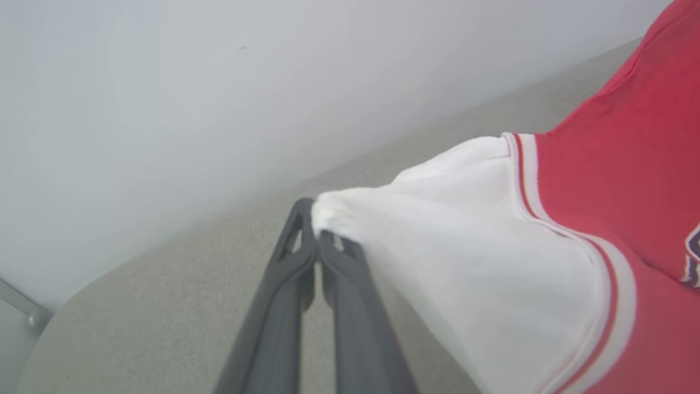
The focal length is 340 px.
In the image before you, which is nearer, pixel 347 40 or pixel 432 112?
pixel 347 40

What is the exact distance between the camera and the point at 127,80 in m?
0.468

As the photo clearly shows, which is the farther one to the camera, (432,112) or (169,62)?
(432,112)

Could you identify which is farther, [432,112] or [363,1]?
[432,112]

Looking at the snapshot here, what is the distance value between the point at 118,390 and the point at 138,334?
0.167 feet

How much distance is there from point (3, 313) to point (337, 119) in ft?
2.117

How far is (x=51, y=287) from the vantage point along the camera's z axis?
0.615m

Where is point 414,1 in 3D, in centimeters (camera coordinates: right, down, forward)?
(10.0, -30.3, 51.2)

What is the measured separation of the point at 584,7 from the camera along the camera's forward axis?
59.3cm

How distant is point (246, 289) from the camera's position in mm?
321

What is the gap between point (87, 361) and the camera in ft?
1.017

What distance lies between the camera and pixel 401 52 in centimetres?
55.3

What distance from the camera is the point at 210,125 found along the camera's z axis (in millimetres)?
538

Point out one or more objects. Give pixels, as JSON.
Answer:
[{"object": "white sleeve", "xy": [444, 256]}]

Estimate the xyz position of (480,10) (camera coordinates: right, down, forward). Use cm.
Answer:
(21.3, -30.5, 54.7)

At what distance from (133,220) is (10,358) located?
28.2cm

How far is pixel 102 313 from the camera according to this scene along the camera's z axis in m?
0.355

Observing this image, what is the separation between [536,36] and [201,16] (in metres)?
0.562
